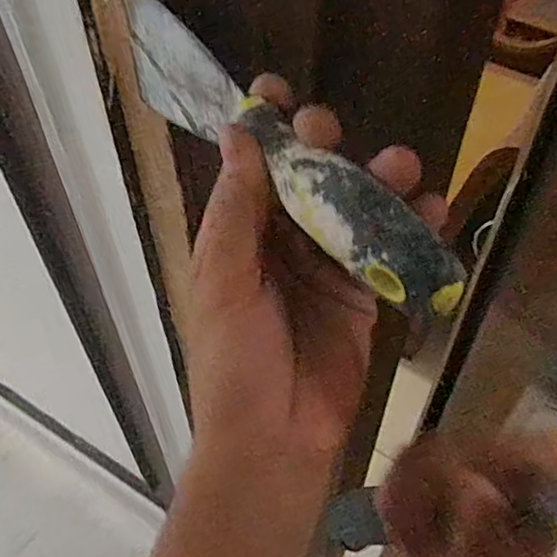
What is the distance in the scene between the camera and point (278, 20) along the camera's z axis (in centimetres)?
23.1

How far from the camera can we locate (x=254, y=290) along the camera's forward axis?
207 millimetres

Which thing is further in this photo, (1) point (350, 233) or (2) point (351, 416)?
(2) point (351, 416)

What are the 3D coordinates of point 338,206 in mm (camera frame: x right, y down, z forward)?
(20, -23, 170)

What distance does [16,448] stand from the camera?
1637mm

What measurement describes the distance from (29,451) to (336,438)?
159.5cm

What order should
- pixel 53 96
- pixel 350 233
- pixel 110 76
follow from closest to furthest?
pixel 350 233 < pixel 110 76 < pixel 53 96

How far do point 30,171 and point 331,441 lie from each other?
0.38m

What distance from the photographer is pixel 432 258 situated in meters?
0.15

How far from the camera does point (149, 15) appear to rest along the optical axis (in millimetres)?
232

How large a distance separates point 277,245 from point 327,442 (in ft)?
0.26

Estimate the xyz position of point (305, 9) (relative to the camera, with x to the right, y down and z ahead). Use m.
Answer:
(0.012, -0.112, 0.225)

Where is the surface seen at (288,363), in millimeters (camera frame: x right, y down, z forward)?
(5, 31, 213)

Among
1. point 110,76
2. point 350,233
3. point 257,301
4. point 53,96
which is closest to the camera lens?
point 350,233

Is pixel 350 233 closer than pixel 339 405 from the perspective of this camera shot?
Yes

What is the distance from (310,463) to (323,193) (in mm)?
109

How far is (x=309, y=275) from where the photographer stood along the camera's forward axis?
0.21 metres

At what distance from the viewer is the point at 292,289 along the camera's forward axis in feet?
0.69

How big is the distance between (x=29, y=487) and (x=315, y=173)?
5.426 ft

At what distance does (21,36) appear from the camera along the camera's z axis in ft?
1.19

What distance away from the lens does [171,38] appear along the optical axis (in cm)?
22.9

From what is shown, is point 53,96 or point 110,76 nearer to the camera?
point 110,76
